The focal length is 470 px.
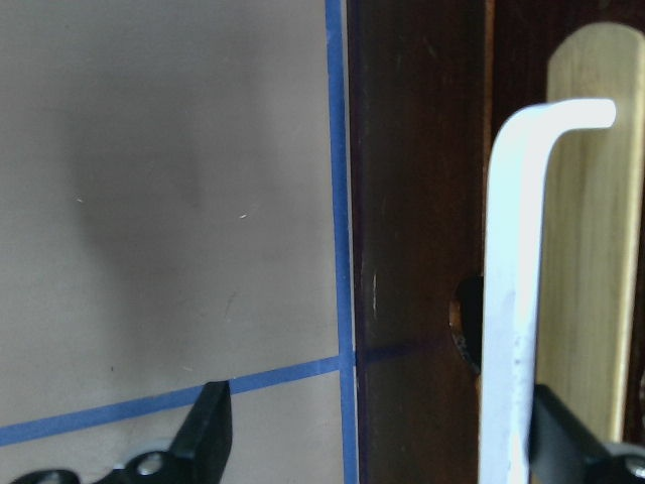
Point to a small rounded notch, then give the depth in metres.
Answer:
[463,327], 0.211 metres

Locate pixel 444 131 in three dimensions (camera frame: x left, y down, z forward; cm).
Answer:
(-4.9, -4.7, 20.1)

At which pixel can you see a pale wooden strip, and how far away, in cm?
[596, 203], 13.0 cm

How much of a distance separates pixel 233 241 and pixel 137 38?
0.112 metres

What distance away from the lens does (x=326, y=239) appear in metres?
0.282

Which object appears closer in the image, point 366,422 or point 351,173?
point 351,173

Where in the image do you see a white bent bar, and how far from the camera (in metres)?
[513,301], 0.126 metres

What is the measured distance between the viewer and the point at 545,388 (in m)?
0.134

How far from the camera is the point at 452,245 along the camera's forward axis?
20.9 cm

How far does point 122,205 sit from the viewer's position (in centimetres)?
23.9

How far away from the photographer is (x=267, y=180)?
264 mm

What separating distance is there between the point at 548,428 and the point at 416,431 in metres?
0.144

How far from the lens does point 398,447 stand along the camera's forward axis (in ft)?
0.888

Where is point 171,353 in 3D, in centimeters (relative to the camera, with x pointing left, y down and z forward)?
(8.8, 6.2, 26.0)

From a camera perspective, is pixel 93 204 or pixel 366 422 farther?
pixel 366 422

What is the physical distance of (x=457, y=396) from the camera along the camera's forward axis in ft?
0.726

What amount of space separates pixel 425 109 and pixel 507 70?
0.048 metres

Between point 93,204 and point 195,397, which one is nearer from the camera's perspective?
point 93,204

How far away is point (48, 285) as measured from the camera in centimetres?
23.2

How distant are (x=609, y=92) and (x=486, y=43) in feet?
0.202
